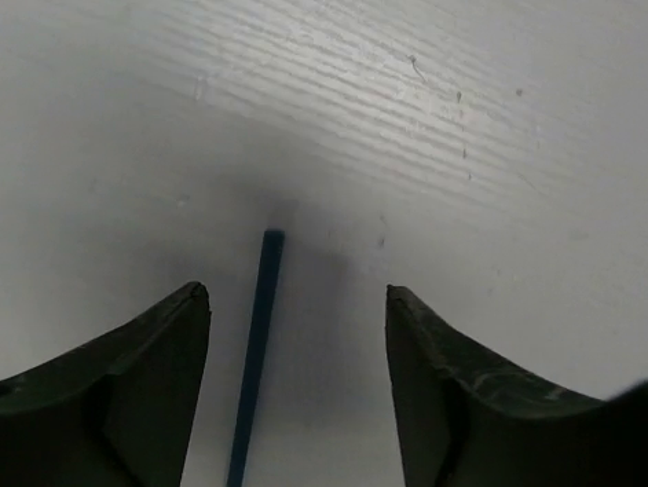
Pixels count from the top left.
Question: Tell me how far into the scene the spot at pixel <376, 418> sits, measured from the camera.
Answer: Approx. 20.1 centimeters.

Question: Tell me how far into the scene the spot at pixel <467, 118> sits, measured from the camera.
Answer: Approx. 17.9 centimeters.

Question: Tell me how far into the scene the spot at pixel <142, 348> sits, measured from the camera.
Answer: Approx. 9.6 centimeters.

Question: Tell me how far into the scene the spot at pixel <185, 69> sits, measured from the camera.
Answer: Approx. 17.0 centimeters.

Question: Tell me how far into the scene the spot at pixel <288, 109> sits, measured from the camera.
Answer: Approx. 17.4 centimeters.

Question: Tell me how far into the scene the spot at pixel <278, 222> sits, measured from the camera.
Answer: Approx. 18.2 centimeters.

